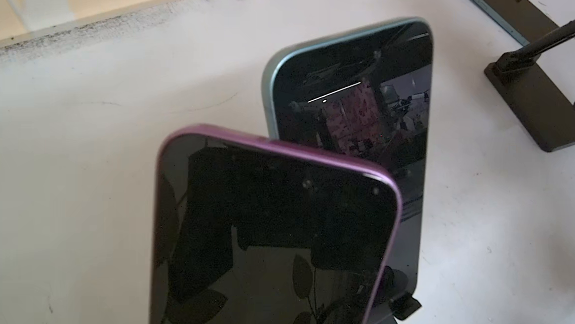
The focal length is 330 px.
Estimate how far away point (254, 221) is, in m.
0.096
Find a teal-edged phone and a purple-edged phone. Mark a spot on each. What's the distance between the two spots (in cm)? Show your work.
Teal-edged phone: at (351, 115), depth ≈ 12.1 cm
Purple-edged phone: at (264, 275), depth ≈ 10.1 cm
Difference across the image ≈ 5.8 cm
Depth difference = 12.1 - 10.1 = 2.0 cm
Straight-line distance = √(difference across the image² + depth difference²) = √(5.8² + 2.0²) = 6.1 cm
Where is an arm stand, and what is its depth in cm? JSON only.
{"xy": [540, 107], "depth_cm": 35.5}
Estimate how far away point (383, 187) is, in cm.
9.2
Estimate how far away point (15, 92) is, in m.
0.284
